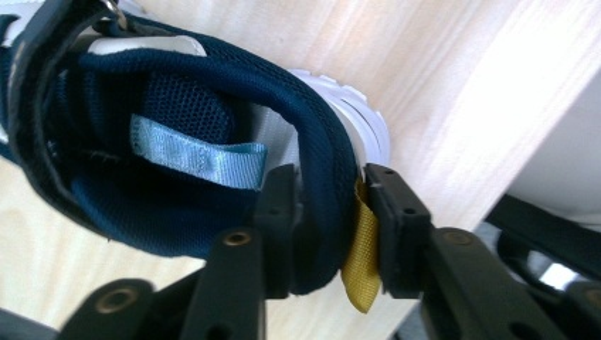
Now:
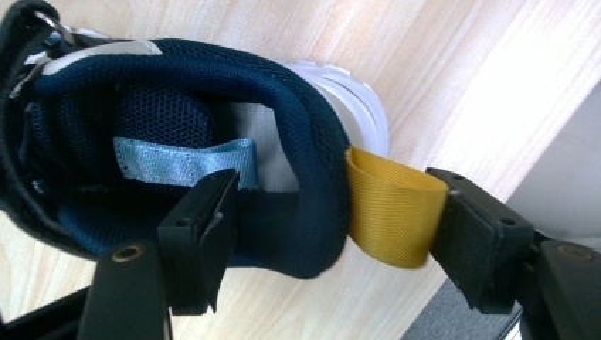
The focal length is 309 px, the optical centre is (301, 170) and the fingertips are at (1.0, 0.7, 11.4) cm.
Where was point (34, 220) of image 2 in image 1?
[50, 186]
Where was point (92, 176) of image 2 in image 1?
[102, 144]
